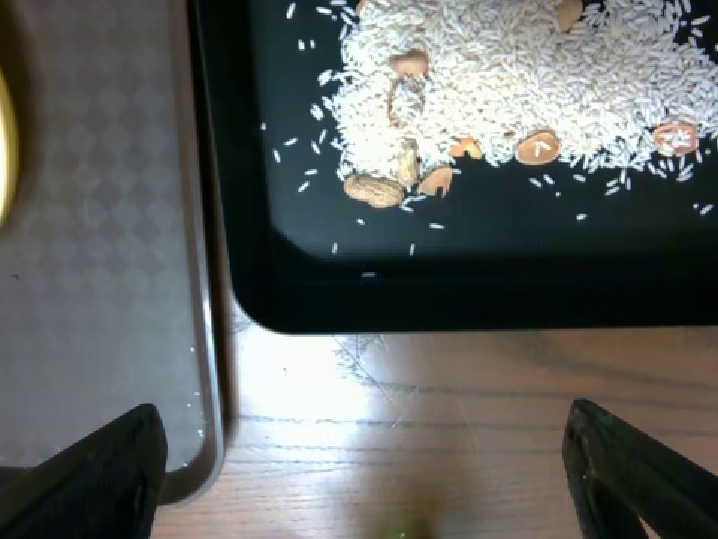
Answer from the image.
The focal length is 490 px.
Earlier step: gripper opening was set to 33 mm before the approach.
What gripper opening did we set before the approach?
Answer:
It was set to 33 mm.
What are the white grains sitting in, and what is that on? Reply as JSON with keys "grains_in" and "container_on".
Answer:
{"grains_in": "black tray", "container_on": "wooden table"}
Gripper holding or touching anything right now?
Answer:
No, the fingers are apart and nothing is held between them.
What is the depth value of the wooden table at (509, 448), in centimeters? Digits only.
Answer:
27.3
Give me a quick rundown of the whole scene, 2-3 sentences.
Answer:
A black tray on a wooden table holds a spread of white rice-like grains with a peanut in its shell and some brown shell-like pieces mixed in. To the left is a grey-brown tray with a checkered pattern, and part of a yellow object shows at the left edge. Two dark gripper fingers come in at the bottom corners.
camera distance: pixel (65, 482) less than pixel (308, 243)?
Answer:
yep
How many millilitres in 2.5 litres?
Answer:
2500 mL
